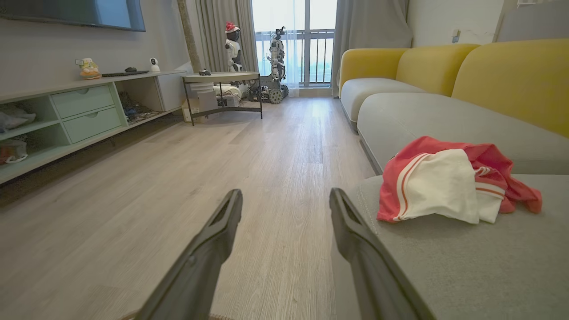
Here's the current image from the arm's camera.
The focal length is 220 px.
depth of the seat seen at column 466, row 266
about 0.273 metres
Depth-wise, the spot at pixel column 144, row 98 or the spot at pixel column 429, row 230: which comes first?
the spot at pixel column 429, row 230
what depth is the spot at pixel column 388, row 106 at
about 1.195 metres
